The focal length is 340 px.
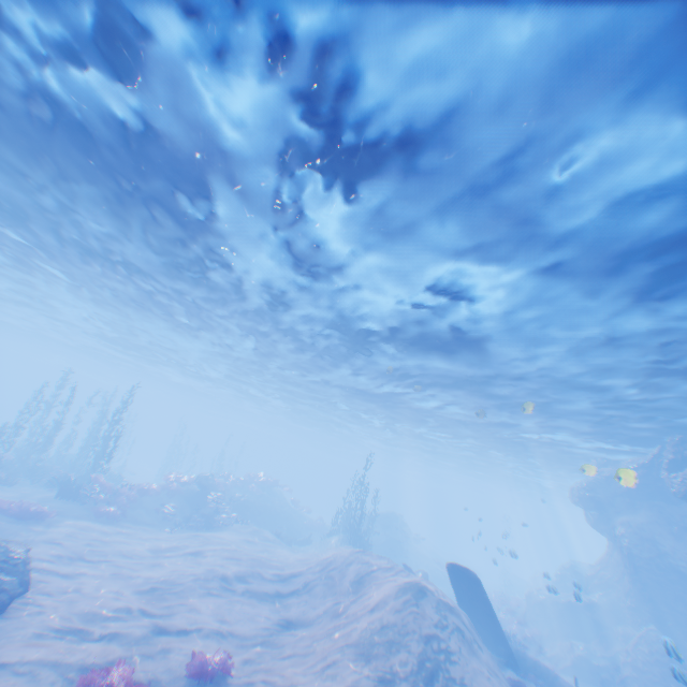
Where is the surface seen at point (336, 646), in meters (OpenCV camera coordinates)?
(-0.20, 8.69, 9.84)

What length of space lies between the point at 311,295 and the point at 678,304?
1229cm

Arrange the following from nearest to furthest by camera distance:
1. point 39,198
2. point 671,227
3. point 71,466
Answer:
point 671,227 < point 39,198 < point 71,466

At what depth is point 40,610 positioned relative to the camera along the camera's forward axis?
9836 mm

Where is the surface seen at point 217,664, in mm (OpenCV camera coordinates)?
(-3176, 8094, 8648)

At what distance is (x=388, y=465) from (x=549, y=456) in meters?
51.0

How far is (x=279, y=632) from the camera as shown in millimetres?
11438

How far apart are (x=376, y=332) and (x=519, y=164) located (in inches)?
402

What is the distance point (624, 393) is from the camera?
1549 centimetres

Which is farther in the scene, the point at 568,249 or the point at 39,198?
the point at 39,198

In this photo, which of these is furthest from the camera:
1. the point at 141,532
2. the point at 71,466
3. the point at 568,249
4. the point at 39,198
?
the point at 71,466

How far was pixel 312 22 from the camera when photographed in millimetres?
6102

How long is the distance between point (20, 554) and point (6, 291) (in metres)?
29.0

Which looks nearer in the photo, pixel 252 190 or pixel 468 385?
pixel 252 190

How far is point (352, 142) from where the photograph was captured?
315 inches

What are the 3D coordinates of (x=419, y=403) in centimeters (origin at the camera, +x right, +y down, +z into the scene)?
(569, 448, 2583)

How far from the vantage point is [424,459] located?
5294 centimetres

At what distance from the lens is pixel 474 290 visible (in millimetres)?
11727

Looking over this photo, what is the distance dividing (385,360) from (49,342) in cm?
5435

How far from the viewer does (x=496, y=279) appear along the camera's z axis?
10938 mm

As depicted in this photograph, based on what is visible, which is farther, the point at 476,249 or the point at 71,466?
the point at 71,466

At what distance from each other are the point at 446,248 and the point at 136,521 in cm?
2427

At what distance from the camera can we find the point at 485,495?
255 ft
